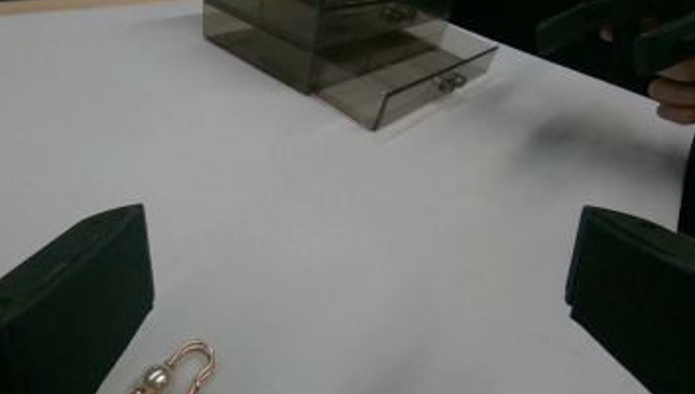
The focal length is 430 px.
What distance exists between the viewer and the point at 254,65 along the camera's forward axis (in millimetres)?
363

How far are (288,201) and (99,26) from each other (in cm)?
26.8

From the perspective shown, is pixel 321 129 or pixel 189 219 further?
pixel 321 129

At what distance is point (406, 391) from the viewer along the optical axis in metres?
0.17

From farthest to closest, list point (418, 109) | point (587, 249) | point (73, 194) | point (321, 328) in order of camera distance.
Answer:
point (418, 109), point (73, 194), point (321, 328), point (587, 249)

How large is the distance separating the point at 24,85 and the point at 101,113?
61 mm

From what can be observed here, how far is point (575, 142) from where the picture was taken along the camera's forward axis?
1.273ft

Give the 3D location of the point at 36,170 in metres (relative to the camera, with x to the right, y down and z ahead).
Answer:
(-0.168, -0.014, 0.218)

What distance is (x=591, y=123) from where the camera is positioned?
1.403 ft

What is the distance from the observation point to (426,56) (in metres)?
0.47

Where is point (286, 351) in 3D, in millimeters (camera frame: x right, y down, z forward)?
(-25, 64, 175)

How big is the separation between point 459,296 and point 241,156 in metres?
0.15

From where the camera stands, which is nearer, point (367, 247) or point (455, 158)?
point (367, 247)

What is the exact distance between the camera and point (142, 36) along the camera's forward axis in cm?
36.7

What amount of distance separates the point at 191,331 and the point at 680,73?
37.9cm

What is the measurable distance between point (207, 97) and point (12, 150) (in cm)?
12.9

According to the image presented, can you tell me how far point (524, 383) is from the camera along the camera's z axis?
0.19 m

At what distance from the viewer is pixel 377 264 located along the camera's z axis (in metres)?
0.22

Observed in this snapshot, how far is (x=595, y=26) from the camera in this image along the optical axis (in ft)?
1.09

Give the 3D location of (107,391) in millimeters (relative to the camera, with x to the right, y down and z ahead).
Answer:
(-86, 69, 147)

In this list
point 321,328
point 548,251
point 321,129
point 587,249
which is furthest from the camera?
point 321,129

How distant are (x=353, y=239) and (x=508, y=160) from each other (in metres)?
0.17

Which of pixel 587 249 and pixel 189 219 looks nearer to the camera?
pixel 587 249
